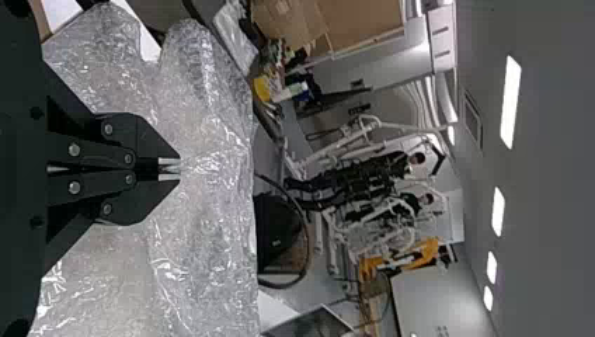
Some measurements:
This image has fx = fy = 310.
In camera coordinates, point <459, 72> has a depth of four hundred seventy-two centimetres.
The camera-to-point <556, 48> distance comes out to two hundred fifty-two centimetres.
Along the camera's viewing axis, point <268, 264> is one hundred forty centimetres out.
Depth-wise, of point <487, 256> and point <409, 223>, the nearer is point <409, 223>.
